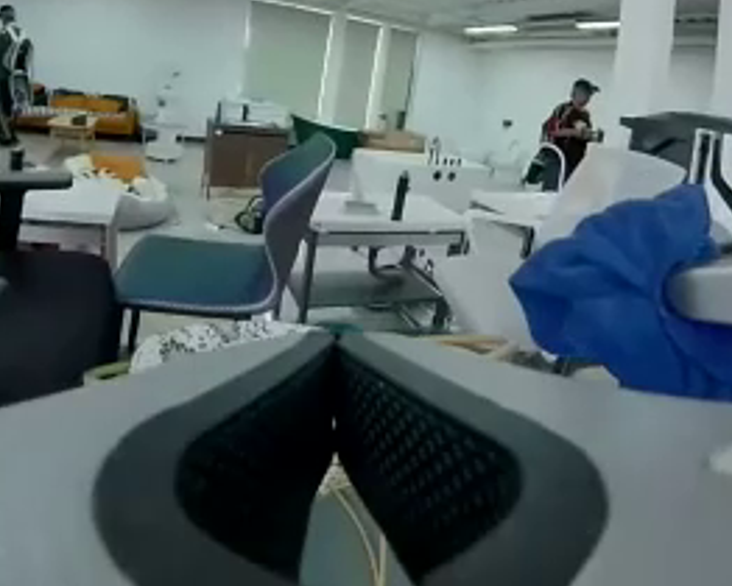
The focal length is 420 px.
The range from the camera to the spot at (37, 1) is 3.2 meters.
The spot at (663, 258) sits 0.2 meters from the camera.
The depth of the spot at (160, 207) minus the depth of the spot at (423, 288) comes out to 1.0 meters.
